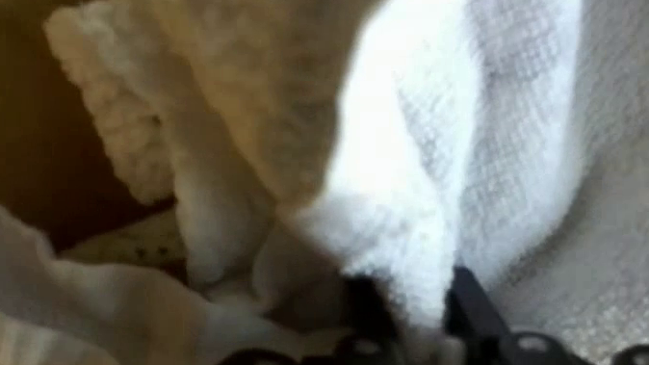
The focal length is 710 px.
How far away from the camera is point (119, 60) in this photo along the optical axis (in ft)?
0.514

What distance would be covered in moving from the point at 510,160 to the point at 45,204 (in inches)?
4.92

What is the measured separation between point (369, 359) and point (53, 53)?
4.45 inches

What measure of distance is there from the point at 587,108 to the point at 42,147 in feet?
0.449

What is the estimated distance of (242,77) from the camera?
14.2 cm

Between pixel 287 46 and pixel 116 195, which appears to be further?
pixel 116 195

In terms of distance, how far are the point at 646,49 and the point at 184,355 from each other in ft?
0.398

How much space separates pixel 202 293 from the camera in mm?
164

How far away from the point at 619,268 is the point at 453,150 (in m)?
0.048

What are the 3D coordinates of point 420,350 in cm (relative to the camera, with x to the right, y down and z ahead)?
(1.9, 3.4, 14.2)

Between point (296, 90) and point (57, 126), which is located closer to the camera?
point (296, 90)

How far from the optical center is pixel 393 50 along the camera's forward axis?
0.453ft

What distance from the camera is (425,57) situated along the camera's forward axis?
0.145 meters

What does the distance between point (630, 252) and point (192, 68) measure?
0.105 meters

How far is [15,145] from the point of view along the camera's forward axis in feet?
0.612

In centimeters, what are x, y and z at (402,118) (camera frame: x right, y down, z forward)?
(1.6, -1.3, 14.4)

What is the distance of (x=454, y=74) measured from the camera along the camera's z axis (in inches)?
5.84

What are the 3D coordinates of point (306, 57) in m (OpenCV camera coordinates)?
(-0.004, -0.024, 0.136)

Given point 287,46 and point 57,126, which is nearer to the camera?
point 287,46

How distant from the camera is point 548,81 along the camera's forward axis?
0.153 meters

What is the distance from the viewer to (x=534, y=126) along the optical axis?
0.512ft
